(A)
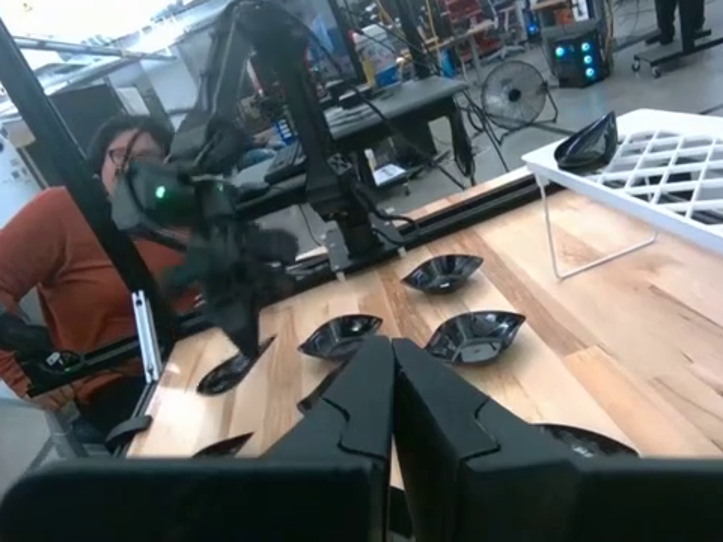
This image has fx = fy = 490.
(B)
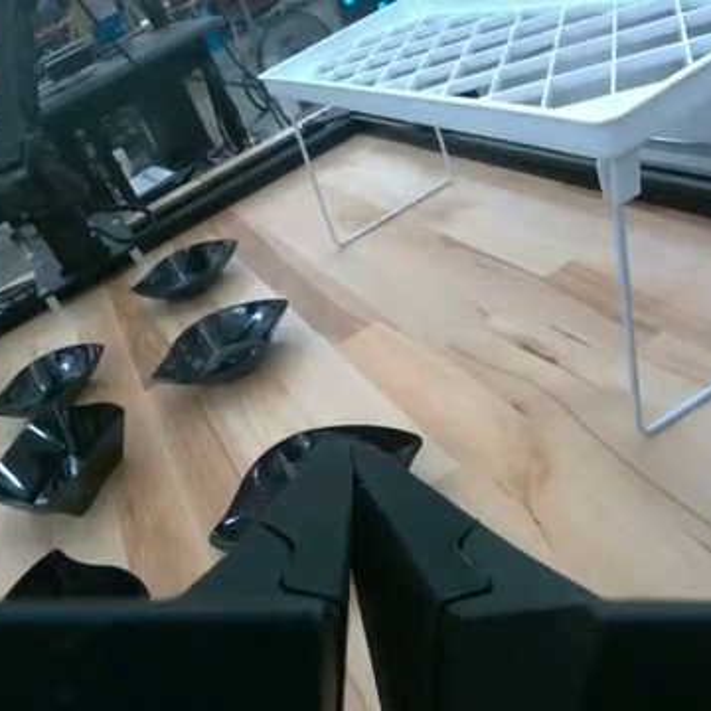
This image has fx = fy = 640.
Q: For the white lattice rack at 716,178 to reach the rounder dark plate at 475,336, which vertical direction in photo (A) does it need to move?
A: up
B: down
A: B
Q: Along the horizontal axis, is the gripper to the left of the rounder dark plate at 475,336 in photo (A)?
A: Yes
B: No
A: A
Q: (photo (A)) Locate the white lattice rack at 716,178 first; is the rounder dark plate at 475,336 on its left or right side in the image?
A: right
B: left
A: B
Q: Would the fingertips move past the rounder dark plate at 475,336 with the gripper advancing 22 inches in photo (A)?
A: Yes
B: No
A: A
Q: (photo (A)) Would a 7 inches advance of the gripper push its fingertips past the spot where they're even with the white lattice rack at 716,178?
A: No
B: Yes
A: A
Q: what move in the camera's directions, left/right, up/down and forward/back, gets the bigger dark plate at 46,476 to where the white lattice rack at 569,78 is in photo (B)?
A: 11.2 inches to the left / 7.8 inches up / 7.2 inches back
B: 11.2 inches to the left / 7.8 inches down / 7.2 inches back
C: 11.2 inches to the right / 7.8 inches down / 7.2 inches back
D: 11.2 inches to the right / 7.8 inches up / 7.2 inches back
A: D
